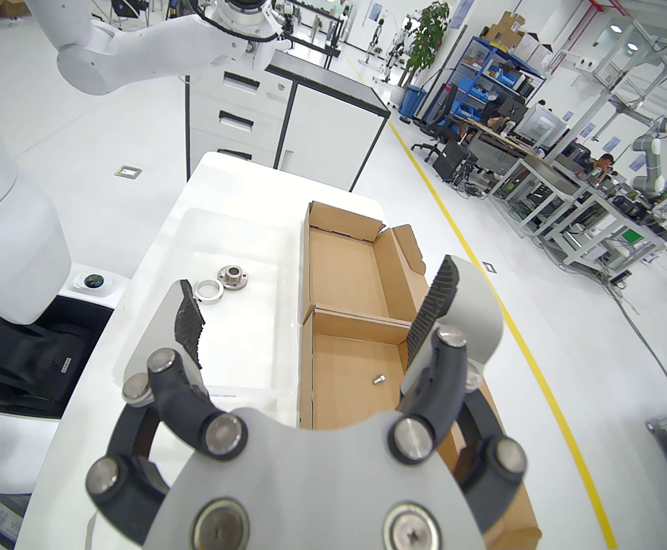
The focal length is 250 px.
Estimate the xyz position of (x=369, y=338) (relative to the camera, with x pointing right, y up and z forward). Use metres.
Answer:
(0.091, -0.142, 0.485)

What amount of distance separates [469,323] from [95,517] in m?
0.402

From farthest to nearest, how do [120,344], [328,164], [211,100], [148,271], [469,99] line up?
[469,99]
[328,164]
[211,100]
[148,271]
[120,344]

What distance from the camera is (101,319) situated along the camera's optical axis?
649 millimetres

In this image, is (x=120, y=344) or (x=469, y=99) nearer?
(x=120, y=344)

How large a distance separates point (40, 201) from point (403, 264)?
0.663 metres

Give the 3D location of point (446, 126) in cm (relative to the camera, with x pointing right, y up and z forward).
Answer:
(197.5, 219.1, 384.2)

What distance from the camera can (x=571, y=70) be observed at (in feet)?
12.931

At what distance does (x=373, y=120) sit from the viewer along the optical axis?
37.98 inches

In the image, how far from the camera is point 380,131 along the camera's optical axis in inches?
39.46

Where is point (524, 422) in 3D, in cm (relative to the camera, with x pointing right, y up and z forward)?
(117.1, -90.3, 134.3)

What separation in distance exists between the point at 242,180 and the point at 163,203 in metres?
1.188

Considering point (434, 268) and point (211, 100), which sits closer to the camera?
point (211, 100)

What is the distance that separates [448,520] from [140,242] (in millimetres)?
1650

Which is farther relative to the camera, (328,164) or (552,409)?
(552,409)

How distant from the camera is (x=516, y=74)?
12.957ft

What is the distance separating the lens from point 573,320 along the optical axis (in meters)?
2.256

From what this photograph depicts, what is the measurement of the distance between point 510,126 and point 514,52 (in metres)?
1.621

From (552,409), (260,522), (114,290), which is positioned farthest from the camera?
(552,409)

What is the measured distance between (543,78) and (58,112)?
669.0 cm

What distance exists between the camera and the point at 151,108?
2334 millimetres

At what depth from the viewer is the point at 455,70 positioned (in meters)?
4.035

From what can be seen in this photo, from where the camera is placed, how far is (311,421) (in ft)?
1.022
